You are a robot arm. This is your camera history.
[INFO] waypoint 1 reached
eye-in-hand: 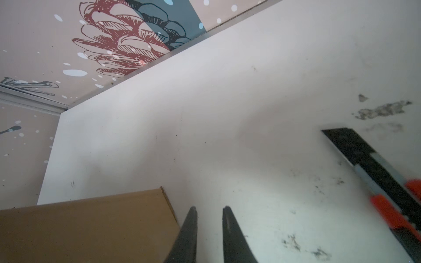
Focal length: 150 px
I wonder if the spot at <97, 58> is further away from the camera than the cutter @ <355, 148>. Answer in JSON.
{"answer": true}
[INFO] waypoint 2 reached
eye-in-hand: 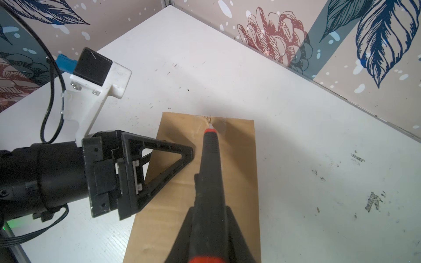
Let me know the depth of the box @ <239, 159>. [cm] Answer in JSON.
{"answer_cm": 18.0}
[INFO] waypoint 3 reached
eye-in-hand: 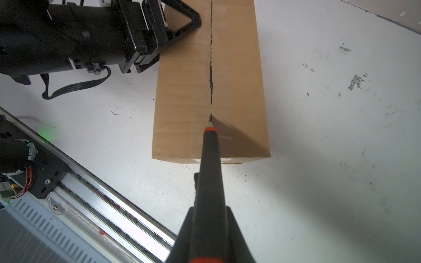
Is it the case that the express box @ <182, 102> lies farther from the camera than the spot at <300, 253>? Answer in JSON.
{"answer": false}
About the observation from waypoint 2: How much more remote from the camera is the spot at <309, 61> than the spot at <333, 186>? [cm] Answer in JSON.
{"answer_cm": 12.8}
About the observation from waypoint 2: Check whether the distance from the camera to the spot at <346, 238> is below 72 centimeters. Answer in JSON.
{"answer": true}
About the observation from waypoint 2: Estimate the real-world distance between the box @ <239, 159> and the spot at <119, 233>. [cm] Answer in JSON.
{"answer_cm": 27.8}
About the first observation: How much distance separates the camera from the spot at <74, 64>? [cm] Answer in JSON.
{"answer_cm": 35.7}
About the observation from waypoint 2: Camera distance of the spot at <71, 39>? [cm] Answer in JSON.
{"answer_cm": 46.1}
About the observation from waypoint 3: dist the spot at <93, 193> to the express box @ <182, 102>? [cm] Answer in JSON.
{"answer_cm": 29.0}
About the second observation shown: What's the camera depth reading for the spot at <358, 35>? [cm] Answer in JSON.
{"answer_cm": 35.6}
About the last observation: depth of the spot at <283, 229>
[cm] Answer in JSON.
{"answer_cm": 29.0}
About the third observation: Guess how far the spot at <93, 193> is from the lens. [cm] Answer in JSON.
{"answer_cm": 30.5}
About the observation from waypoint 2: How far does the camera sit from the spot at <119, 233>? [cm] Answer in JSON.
{"answer_cm": 28.2}
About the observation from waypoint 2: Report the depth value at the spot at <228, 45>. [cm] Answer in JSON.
{"answer_cm": 50.7}
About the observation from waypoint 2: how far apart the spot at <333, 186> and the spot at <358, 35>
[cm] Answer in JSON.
{"answer_cm": 34.6}
